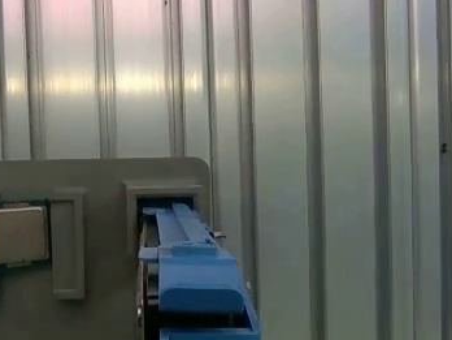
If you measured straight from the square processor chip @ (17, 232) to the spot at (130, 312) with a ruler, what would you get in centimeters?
~7.6 cm
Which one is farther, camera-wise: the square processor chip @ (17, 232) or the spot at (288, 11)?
The spot at (288, 11), by depth.
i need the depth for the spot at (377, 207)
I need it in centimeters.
That's 32.1 cm.
